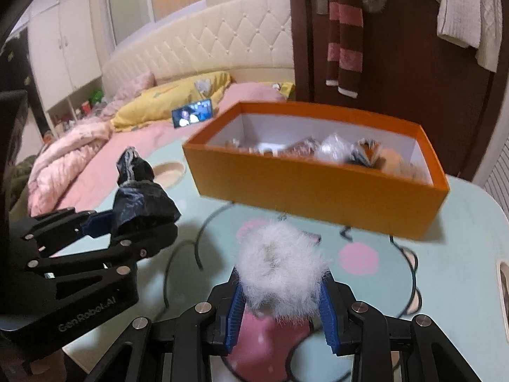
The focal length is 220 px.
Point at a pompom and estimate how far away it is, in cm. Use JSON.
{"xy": [281, 267], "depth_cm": 10.3}
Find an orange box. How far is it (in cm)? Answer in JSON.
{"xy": [346, 194], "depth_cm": 16.5}
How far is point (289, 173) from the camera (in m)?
0.17
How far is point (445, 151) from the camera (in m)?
0.64
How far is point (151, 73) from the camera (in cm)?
96.6
